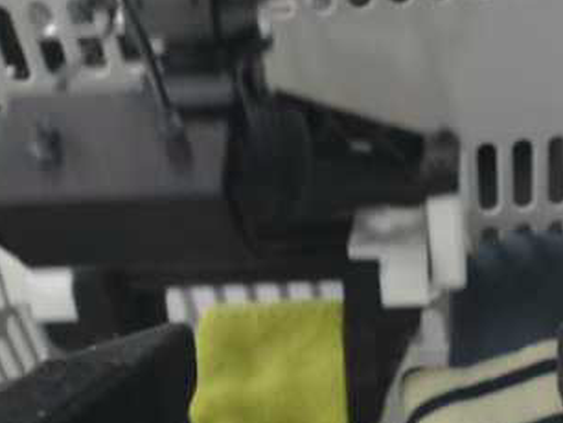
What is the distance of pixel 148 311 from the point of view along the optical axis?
14.55 inches

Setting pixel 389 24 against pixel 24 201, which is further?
pixel 389 24

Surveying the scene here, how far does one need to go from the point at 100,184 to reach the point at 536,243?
0.21m

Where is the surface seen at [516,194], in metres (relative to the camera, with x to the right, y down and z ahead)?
(0.094, -0.007, 0.476)

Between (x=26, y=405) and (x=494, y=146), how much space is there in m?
0.38

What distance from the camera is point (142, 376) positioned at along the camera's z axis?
14.0cm

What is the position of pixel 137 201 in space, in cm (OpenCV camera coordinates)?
(-3.6, -0.2, 29.9)

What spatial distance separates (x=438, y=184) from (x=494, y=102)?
124 millimetres

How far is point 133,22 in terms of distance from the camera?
0.984 ft

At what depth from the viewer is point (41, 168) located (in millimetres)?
307

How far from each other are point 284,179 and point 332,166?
22mm

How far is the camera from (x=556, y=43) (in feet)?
1.41

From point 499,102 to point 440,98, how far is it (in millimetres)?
22

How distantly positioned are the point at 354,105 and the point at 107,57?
9.2 cm

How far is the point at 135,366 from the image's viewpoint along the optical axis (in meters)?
0.14

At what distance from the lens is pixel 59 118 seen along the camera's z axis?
0.31m

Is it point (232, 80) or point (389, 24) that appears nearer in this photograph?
point (232, 80)

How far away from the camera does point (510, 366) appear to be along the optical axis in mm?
357

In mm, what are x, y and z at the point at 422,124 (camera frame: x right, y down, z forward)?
(53, -33, 451)

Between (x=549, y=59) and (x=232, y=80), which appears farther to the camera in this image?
(x=549, y=59)

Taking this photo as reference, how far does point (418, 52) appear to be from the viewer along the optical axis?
17.14 inches
